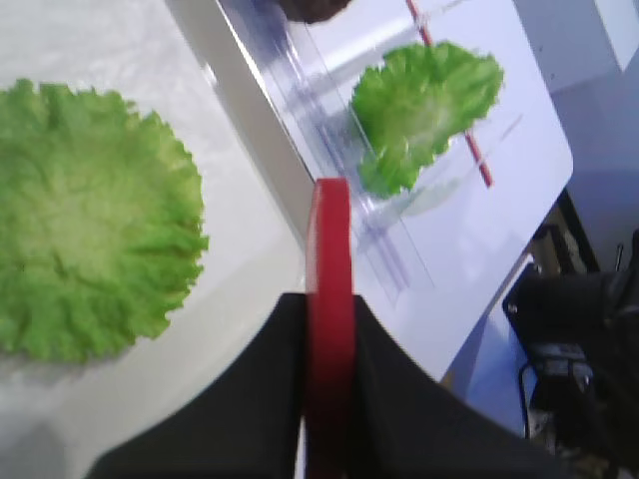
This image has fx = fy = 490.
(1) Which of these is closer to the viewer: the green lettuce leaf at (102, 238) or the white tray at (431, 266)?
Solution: The green lettuce leaf
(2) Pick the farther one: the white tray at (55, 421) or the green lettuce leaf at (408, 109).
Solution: The green lettuce leaf
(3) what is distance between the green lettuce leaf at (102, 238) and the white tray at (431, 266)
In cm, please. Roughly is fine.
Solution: 26 cm
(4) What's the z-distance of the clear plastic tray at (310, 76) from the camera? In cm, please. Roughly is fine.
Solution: 34 cm
